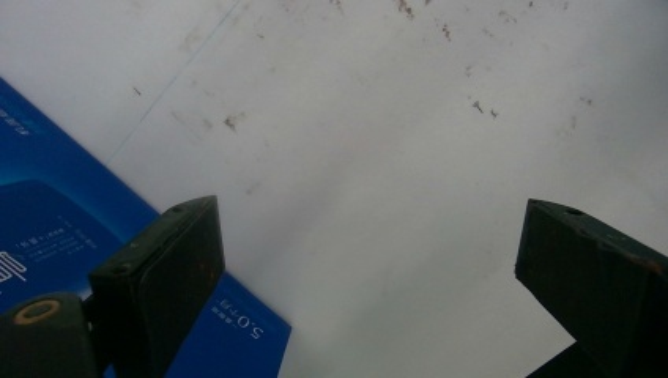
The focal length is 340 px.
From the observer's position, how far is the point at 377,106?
0.658 feet

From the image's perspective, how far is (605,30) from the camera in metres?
0.191

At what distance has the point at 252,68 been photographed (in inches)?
7.62

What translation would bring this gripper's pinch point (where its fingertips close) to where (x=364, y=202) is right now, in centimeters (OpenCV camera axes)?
(1.0, 0.0, 10.4)

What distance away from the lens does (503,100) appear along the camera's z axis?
0.201m

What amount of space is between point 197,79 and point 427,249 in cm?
17.7

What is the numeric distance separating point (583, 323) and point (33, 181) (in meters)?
0.228

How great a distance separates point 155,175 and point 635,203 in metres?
0.305

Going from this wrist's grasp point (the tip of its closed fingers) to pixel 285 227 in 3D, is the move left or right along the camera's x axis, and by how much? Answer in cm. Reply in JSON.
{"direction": "left", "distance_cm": 4.1}

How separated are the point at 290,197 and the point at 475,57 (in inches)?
5.35

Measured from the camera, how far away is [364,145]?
0.681 feet

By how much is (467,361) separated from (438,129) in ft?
0.558

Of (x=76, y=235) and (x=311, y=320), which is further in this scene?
(x=311, y=320)

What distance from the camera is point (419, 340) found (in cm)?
24.4

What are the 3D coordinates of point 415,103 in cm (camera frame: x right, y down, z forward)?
(4.7, -5.1, 20.0)

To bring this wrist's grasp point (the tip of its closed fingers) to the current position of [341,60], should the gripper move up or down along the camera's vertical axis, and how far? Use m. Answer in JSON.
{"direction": "up", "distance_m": 0.080}

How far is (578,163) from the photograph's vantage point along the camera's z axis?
0.699ft

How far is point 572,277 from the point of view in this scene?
7.4 cm

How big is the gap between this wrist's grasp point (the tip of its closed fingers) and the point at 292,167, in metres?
0.106

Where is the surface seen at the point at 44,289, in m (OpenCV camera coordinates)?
(-0.121, 0.041, 0.142)

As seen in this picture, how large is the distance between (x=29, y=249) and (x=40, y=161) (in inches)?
2.27

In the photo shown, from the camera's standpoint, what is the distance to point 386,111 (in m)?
0.201

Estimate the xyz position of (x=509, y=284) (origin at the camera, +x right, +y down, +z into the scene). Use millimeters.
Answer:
(120, 65, 233)
